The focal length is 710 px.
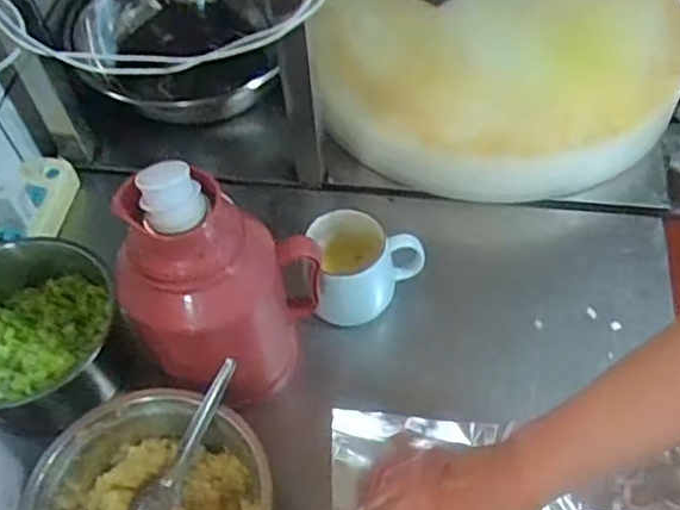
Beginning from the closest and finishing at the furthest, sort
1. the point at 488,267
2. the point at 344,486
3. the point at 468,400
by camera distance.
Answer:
the point at 344,486, the point at 468,400, the point at 488,267

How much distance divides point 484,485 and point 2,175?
0.563 m

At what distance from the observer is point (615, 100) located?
82.0 cm

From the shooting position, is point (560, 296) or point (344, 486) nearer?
point (344, 486)

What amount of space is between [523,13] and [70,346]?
64.8cm

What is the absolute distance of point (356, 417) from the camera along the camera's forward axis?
58.4cm

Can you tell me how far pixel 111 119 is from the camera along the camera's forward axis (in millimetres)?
826

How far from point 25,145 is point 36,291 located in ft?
0.653

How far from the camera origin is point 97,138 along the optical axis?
83.7 cm

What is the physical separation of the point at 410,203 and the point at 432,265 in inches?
3.19

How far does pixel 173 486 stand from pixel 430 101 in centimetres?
47.7

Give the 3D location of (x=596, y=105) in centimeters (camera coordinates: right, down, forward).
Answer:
(29.3, -16.8, 81.6)

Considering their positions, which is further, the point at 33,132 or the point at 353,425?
the point at 33,132

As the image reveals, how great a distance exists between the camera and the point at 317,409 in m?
0.646

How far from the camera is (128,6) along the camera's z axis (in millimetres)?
899

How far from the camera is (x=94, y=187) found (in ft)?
2.808

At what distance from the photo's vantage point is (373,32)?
0.854 m

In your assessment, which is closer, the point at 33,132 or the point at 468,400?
the point at 468,400

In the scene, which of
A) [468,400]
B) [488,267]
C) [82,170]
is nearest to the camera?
[468,400]

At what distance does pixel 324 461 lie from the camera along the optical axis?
2.015 feet

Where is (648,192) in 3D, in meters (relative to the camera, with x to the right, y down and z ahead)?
(0.346, -0.068, 0.790)

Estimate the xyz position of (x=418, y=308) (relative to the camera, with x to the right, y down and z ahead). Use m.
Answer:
(0.082, 0.056, 0.724)

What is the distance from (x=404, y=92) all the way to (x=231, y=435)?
0.423m
